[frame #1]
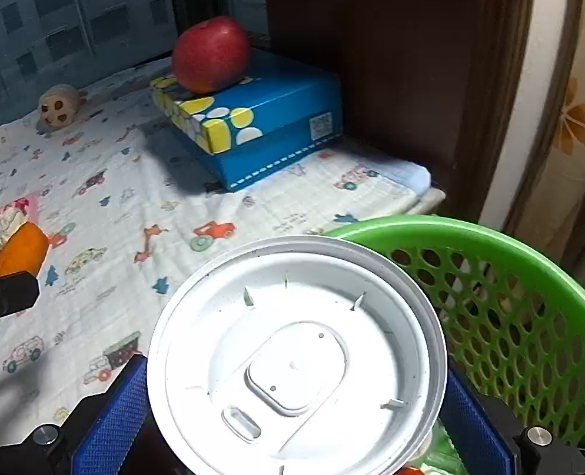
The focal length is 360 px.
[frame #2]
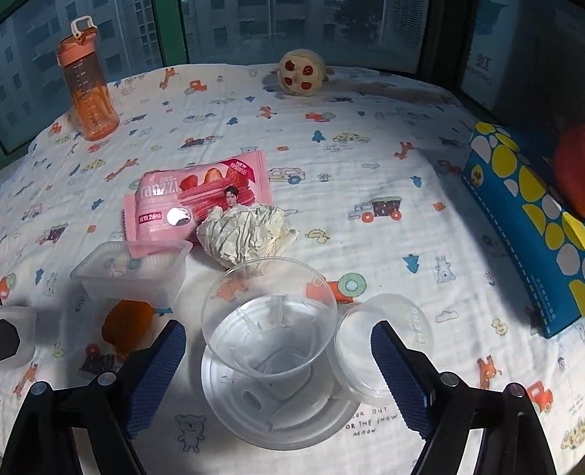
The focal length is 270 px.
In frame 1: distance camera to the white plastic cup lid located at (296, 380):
11.0 centimetres.
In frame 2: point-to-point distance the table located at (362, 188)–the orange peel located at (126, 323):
24.0 centimetres.
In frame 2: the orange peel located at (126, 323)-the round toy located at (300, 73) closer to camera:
The orange peel.
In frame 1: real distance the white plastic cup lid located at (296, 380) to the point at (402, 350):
3.7 centimetres.
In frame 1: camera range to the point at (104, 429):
7.4 centimetres.
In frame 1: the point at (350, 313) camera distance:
12.8 centimetres.
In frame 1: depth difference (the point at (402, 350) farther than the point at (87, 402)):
3.6 centimetres.
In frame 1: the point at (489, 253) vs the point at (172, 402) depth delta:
13.2 centimetres.
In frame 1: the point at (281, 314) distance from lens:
12.8 centimetres.
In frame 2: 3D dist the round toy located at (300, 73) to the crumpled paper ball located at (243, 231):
34.5 centimetres.
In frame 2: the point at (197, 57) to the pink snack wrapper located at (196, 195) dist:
42.6 centimetres.
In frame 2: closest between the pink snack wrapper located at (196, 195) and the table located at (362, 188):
The pink snack wrapper.
